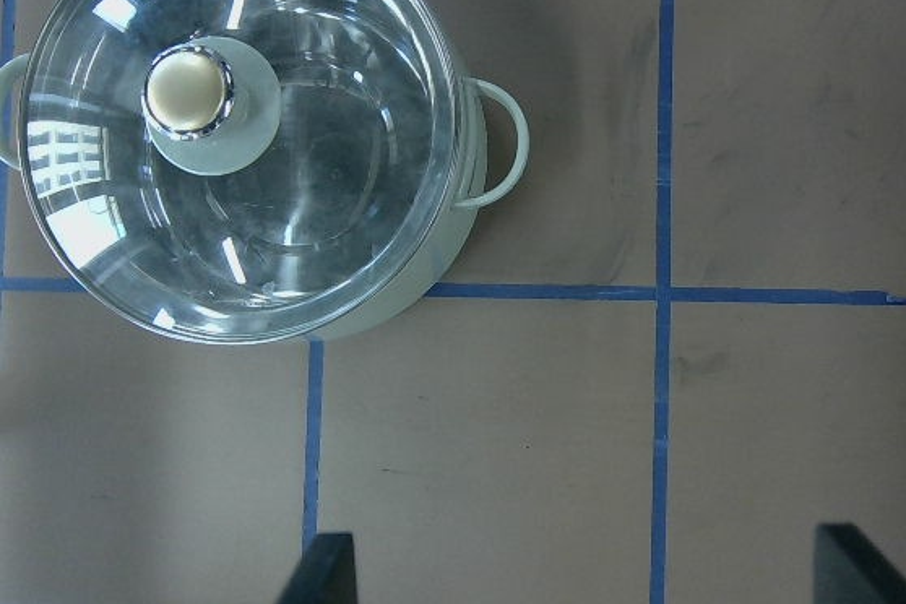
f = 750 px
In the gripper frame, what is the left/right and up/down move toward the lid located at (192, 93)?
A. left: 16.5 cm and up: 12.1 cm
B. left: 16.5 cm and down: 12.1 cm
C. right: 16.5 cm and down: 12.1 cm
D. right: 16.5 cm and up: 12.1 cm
A
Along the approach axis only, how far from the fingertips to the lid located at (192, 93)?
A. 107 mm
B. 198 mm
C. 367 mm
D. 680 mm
B
